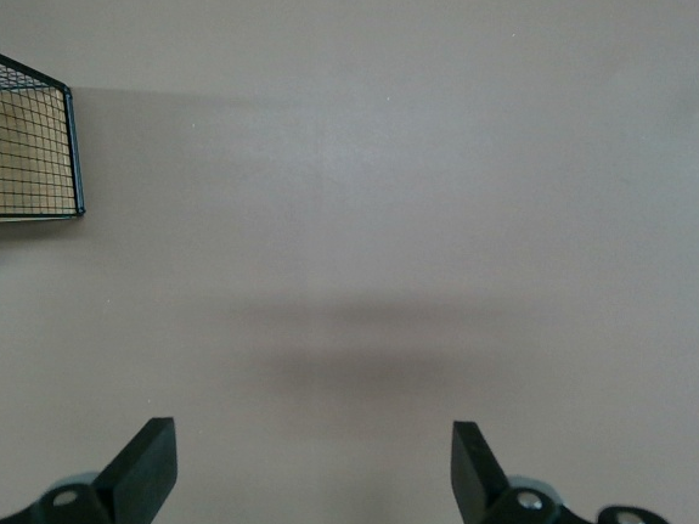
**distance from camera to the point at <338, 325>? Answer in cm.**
around 59.2 cm

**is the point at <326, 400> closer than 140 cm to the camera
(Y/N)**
Y

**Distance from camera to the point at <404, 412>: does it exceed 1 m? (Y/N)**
N

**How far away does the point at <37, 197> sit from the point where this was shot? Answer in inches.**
around 21.9 in

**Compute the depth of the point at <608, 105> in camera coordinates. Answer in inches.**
around 22.0 in

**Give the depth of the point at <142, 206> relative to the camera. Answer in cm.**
around 58.1 cm

